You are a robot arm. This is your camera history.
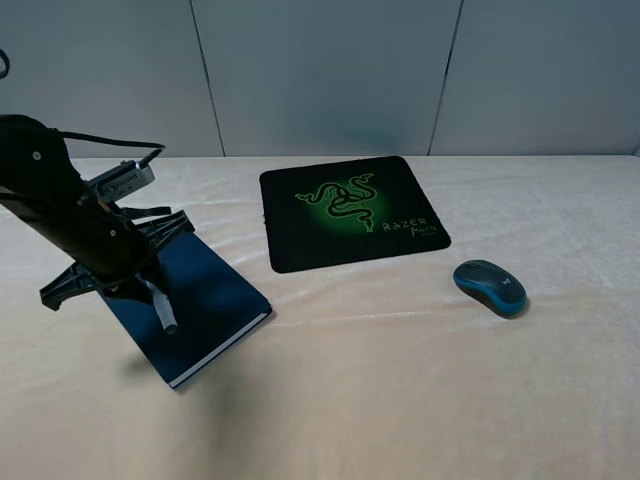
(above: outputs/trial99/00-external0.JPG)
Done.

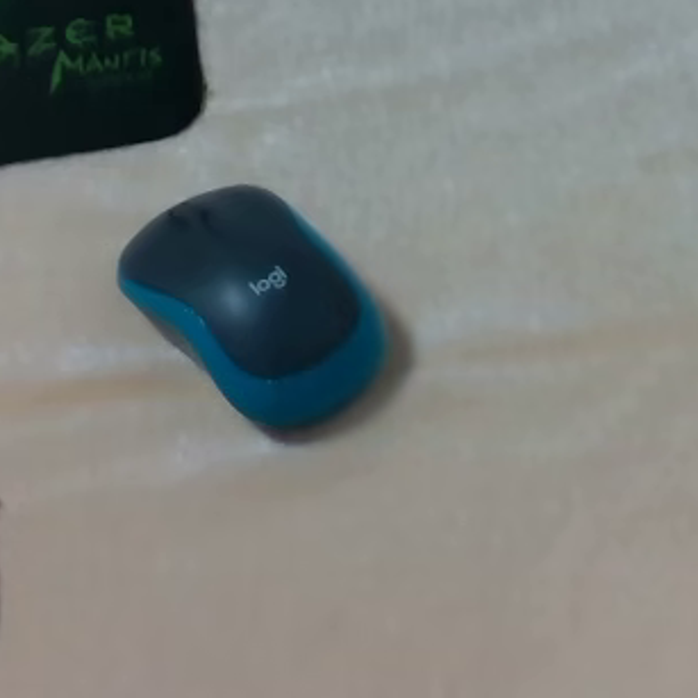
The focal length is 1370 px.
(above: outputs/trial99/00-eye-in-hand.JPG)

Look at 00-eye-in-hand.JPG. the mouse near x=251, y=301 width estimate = 0.051 m
